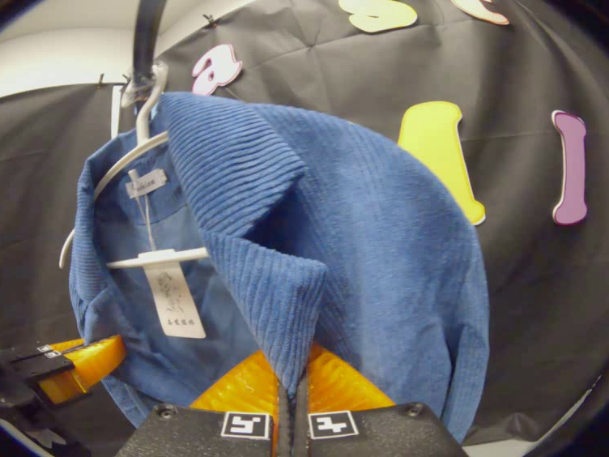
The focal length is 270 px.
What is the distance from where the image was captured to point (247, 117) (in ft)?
0.404

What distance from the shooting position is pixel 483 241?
0.442 metres

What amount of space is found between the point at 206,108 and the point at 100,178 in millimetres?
146

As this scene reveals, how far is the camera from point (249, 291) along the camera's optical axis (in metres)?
0.111

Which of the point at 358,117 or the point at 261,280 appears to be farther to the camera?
the point at 358,117

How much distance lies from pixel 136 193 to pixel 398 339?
22.9 centimetres

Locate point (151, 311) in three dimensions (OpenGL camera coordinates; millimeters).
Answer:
(-142, -86, -199)

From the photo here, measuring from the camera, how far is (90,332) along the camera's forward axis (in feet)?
0.479

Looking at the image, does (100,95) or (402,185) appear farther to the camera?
(100,95)

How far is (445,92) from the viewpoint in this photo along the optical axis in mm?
425

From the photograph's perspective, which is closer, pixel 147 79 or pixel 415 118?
pixel 147 79

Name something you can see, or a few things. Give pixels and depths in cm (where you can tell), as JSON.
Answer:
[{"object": "jacket", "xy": [369, 249], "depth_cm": 11.9}, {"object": "rail", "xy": [151, 14]}, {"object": "paper tag", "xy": [174, 298], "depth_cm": 19.9}]

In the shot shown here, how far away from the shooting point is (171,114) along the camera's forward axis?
12.2 centimetres

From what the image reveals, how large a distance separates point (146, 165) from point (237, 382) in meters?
0.193

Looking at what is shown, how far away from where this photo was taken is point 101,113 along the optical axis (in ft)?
2.608

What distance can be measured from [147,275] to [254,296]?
0.144 meters

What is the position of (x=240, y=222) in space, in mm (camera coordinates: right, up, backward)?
(-29, 3, -115)

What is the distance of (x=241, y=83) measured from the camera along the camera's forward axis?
0.625 meters
